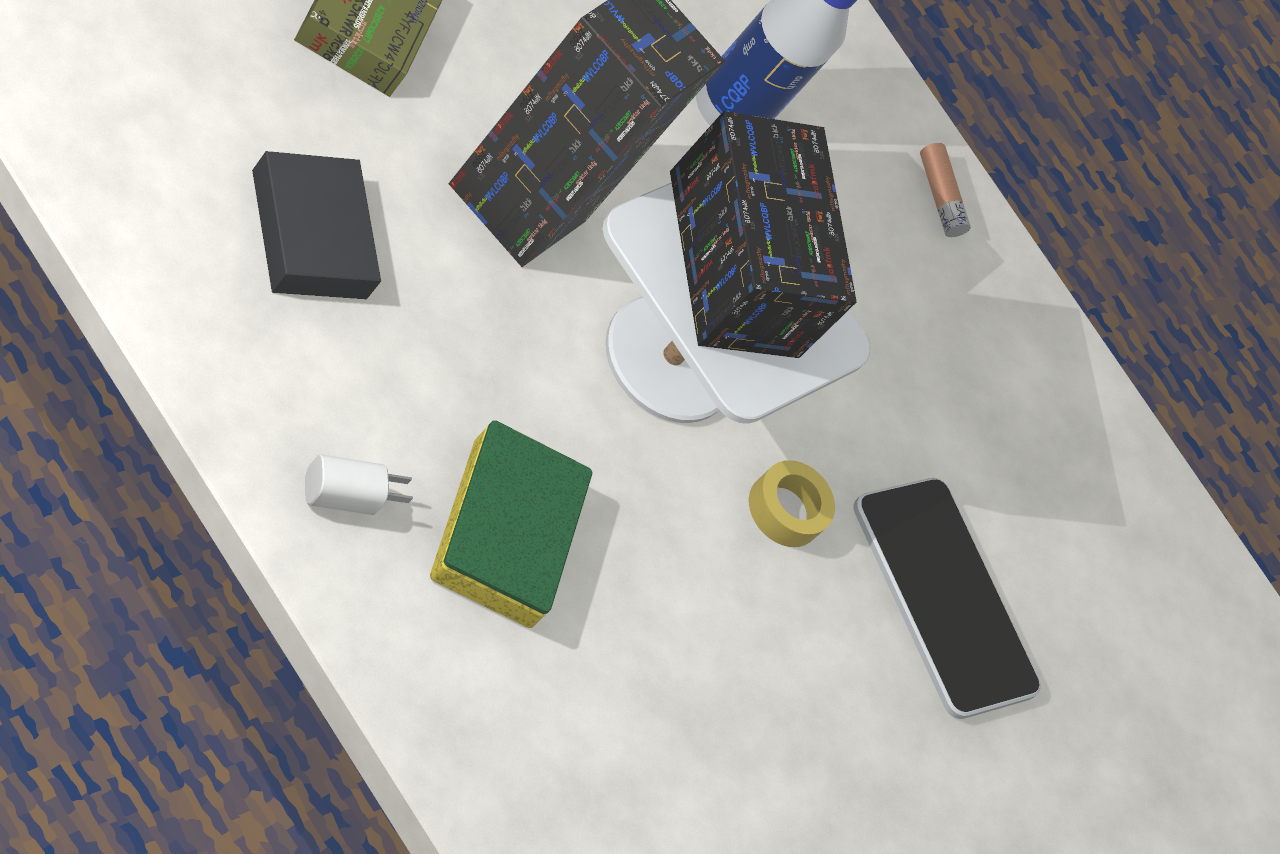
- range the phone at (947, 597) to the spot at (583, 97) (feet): 1.3
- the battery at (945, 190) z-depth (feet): 7.9
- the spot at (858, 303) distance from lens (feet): 7.7
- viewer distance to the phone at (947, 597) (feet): 7.3
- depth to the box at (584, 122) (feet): 6.9
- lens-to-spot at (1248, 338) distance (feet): 11.6
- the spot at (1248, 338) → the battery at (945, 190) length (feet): 4.0
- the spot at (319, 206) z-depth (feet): 7.0
